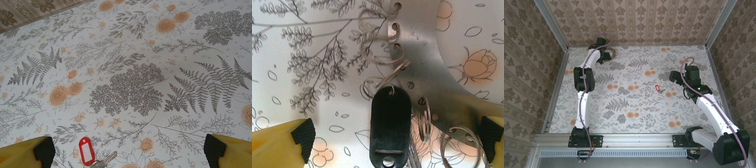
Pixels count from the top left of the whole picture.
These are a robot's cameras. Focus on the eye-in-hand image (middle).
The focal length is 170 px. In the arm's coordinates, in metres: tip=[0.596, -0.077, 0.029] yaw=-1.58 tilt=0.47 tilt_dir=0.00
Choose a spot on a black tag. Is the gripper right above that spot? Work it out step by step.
Black tag: at (390, 126)
Where the gripper would land: (397, 125)
Gap right in the image ≈ -0.003 m
Gap up in the image ≈ -0.001 m
Image right, in the arm's axes = (cos(yaw), sin(yaw)) = (cos(-1.58), sin(-1.58)) = (-0.009, -1.000)
Image up, in the arm's axes = (-sin(yaw), cos(yaw)) = (1.000, -0.009)
Move = gap right × image right + gap up × image up = -0.003 × (-0.009, -1.000) + (-0.001) × (1.000, -0.009) = (-0.001, 0.003) m
Goal = tip + move = (0.596, -0.077) + (-0.001, 0.003) = (0.595, -0.074) m
Length of the move = √((-0.001)² + 0.003²) = 0.003 m
Lined up (within 0.02 m)? 0.003 < 0.02, so yes
